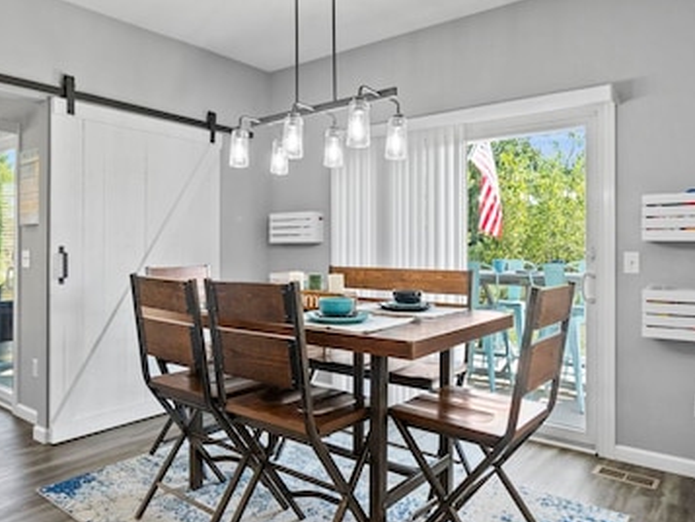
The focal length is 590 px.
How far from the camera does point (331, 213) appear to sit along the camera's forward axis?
14.4ft

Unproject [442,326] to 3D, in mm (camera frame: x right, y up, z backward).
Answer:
(346, -242, -2201)

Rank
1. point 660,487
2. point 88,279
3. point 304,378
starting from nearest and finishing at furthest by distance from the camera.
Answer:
point 304,378 < point 660,487 < point 88,279

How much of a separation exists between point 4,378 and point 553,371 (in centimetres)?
390

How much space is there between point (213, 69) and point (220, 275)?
154 centimetres

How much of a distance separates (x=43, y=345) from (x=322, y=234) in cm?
205

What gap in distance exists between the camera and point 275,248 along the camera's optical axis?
4744 mm

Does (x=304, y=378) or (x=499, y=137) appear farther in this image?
(x=499, y=137)

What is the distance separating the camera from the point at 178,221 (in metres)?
4.07

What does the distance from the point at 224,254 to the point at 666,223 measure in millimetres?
2890

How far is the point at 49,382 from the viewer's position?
3352 millimetres

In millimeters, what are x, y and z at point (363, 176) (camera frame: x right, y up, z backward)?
(99, 602, -4215)

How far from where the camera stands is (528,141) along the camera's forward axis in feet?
11.9

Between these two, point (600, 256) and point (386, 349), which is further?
point (600, 256)

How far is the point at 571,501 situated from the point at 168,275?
237 centimetres

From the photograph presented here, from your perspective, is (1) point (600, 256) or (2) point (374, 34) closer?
(1) point (600, 256)

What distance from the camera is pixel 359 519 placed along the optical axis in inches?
78.7

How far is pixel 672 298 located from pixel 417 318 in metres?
1.39

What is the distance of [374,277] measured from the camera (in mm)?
3338

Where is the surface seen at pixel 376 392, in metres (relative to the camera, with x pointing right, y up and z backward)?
(0.10, -0.46, -2.05)

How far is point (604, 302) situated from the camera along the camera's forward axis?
10.7 feet

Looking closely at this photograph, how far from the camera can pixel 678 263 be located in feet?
10.1

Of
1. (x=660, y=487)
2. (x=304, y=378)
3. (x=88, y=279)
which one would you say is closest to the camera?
(x=304, y=378)
